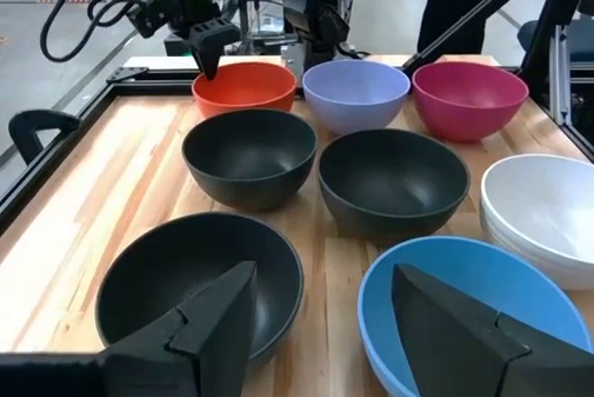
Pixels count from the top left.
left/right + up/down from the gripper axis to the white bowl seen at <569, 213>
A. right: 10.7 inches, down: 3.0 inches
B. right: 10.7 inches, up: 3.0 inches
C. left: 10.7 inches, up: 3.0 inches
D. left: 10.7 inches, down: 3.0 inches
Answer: A. right: 10.7 inches, down: 3.0 inches
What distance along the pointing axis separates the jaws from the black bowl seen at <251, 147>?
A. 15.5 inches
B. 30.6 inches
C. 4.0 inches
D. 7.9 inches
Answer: A. 15.5 inches
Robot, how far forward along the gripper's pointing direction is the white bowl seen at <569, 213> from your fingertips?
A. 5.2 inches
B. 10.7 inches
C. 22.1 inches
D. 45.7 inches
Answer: B. 10.7 inches
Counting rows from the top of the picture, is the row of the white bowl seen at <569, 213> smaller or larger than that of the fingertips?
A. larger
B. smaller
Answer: B. smaller
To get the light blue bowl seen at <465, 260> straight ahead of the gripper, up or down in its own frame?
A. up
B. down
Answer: B. down
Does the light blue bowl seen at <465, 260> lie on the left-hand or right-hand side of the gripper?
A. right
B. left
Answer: A. right
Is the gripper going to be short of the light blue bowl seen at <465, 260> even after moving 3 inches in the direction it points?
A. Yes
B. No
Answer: A. Yes
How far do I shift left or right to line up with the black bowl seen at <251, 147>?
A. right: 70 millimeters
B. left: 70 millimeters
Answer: B. left: 70 millimeters
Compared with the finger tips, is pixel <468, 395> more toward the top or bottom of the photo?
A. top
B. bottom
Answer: B. bottom
